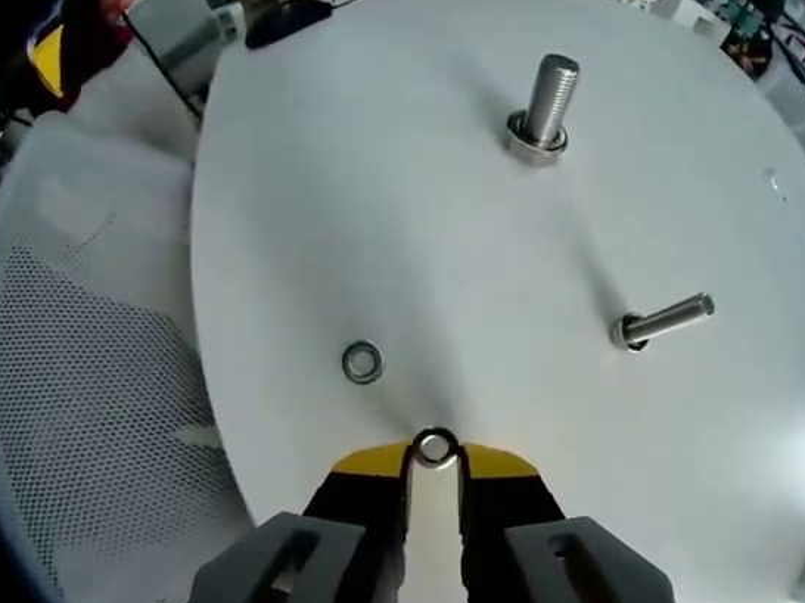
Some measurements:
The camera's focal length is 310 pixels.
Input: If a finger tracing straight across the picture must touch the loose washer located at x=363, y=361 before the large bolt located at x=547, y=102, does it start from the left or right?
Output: left
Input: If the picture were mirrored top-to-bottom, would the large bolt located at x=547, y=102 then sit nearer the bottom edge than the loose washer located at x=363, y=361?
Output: yes
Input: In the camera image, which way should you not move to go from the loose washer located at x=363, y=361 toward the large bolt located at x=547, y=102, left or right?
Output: left
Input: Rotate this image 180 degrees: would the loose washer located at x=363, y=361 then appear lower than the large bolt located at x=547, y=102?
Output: no
